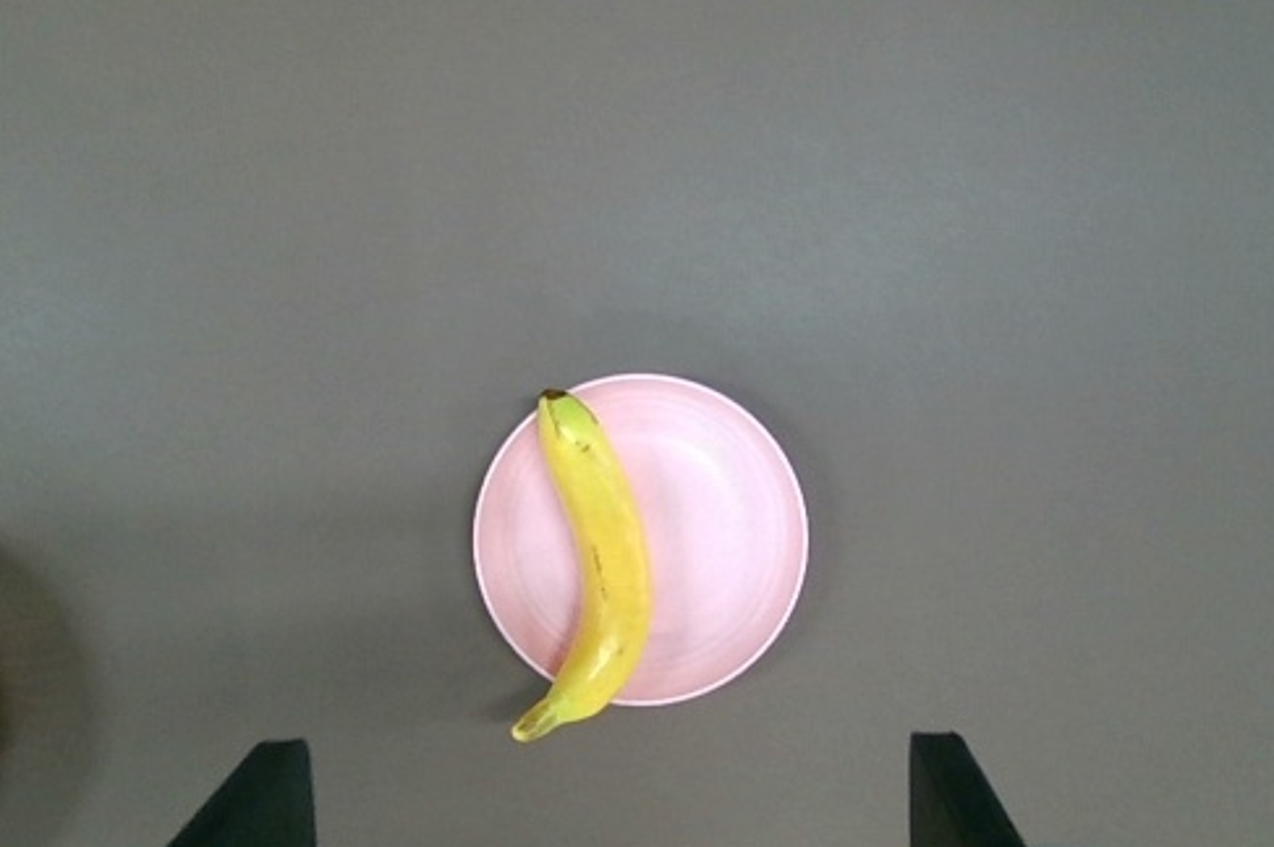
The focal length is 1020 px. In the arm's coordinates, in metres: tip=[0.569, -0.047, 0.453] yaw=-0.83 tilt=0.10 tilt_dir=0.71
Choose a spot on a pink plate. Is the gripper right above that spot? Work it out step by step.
Pink plate: at (715, 487)
Going straight down, the gripper lands at: (652, 470)
Gap right in the picture ≈ 0.037 m
Gap up in the picture ≈ -0.011 m
Picture right, in the arm's axes = (cos(yaw), sin(yaw)) = (cos(-0.83), sin(-0.83)) = (0.675, -0.738)
Picture up, in the arm's axes = (-sin(yaw), cos(yaw)) = (0.738, 0.675)
Move = gap right × picture right + gap up × picture up = 0.037 × (0.675, -0.738) + (-0.011) × (0.738, 0.675) = (0.017, -0.035) m
Target = tip + move = (0.569, -0.047) + (0.017, -0.035) = (0.586, -0.082) m
Length of the move = √(0.017² + (-0.035)²) = 0.039 m
Lined up (within 0.02 m)? 0.039 ≥ 0.02, so no
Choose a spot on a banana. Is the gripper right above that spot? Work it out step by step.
Banana: at (616, 602)
Going straight down, the gripper lands at: (652, 470)
Gap right in the picture ≈ -0.022 m
Gap up in the picture ≈ -0.072 m
Picture right, in the arm's axes = (cos(yaw), sin(yaw)) = (cos(-0.83), sin(-0.83)) = (0.675, -0.738)
Picture up, in the arm's axes = (-sin(yaw), cos(yaw)) = (0.738, 0.675)
Move = gap right × picture right + gap up × picture up = -0.022 × (0.675, -0.738) + (-0.072) × (0.738, 0.675) = (-0.068, -0.032) m
Target = tip + move = (0.569, -0.047) + (-0.068, -0.032) = (0.501, -0.079) m
Length of the move = √((-0.068)² + (-0.032)²) = 0.075 m
Lined up (within 0.02 m)? 0.075 ≥ 0.02, so no
